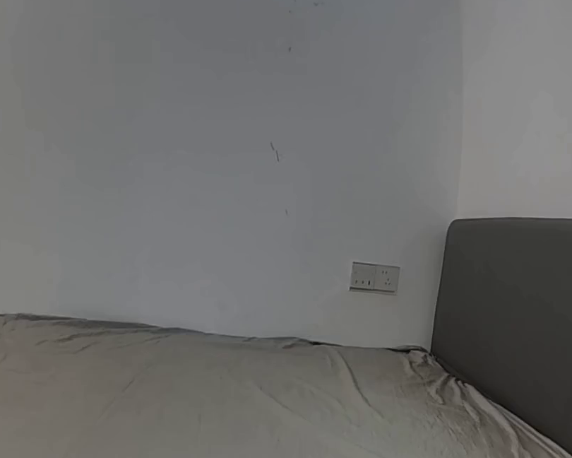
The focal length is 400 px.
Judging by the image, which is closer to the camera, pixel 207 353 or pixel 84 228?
pixel 207 353

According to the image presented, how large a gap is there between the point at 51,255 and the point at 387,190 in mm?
1228

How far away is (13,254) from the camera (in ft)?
4.198

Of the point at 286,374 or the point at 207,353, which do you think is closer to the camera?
the point at 286,374

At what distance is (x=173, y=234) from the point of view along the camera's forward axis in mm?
1345

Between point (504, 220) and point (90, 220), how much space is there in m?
1.329

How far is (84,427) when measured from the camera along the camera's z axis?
23.37 inches

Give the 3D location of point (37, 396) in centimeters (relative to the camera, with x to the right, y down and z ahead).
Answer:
(-52.8, 32.7, 68.3)

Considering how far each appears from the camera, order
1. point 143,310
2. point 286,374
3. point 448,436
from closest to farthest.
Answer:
point 448,436 → point 286,374 → point 143,310

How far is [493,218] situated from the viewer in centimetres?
119.7

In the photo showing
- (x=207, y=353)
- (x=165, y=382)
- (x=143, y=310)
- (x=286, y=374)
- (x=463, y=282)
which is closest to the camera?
(x=165, y=382)

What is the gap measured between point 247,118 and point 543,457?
129.9 centimetres

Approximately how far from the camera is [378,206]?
4.642 ft

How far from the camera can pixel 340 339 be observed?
55.00 inches

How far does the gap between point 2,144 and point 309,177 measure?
115.7 centimetres

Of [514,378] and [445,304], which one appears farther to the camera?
[445,304]

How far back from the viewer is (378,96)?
4.665 feet

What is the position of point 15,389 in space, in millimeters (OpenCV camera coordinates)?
(-601, 321, 696)

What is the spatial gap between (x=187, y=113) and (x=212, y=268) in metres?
0.549

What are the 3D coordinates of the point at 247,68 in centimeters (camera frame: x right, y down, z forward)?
(-12.4, -57.8, 137.8)

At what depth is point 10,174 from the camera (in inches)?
50.52

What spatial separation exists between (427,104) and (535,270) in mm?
790

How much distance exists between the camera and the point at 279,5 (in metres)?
1.394
